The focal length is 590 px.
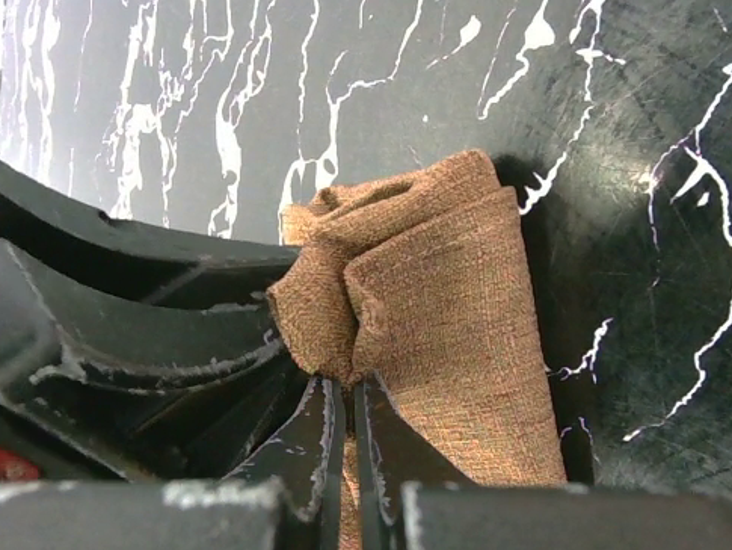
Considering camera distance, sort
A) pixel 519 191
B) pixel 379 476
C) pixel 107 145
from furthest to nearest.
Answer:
pixel 107 145 → pixel 519 191 → pixel 379 476

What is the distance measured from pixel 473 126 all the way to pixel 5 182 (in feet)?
0.371

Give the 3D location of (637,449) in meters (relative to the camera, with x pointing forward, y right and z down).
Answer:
(0.138, 0.064, 0.041)

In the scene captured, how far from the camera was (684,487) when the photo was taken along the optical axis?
13.1 centimetres

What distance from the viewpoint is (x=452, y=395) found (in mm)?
140

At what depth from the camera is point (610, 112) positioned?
0.449 ft

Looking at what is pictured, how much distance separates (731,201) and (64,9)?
0.381 meters

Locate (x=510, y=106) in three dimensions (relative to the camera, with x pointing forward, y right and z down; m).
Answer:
(0.155, 0.037, -0.043)

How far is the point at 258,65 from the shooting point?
22.9cm

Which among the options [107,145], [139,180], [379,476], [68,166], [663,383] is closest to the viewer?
[379,476]

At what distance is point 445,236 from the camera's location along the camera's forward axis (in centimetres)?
13.5

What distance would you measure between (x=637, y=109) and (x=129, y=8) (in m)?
0.264

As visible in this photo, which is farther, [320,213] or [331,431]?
[320,213]

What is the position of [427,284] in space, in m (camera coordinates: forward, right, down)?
(0.136, 0.014, 0.002)

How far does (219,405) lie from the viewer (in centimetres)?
12.8

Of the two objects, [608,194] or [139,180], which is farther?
[139,180]

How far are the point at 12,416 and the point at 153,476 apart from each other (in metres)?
0.035

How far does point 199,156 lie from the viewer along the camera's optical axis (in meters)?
0.264

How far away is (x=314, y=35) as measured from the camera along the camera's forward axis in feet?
0.673

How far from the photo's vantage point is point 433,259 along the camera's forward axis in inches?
5.33

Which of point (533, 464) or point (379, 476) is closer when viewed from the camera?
point (379, 476)

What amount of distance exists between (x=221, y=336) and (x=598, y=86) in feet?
0.334

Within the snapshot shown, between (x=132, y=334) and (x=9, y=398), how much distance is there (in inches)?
0.95
